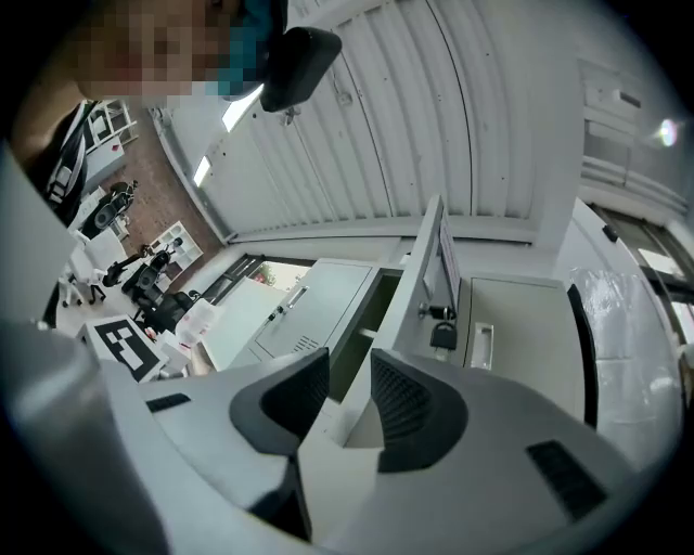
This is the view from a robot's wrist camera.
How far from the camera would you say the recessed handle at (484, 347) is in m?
0.27 m

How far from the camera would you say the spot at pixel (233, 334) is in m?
1.78 m

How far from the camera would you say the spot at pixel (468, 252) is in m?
1.10 m

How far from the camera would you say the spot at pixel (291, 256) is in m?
2.70 m

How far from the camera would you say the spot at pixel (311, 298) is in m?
0.58 m

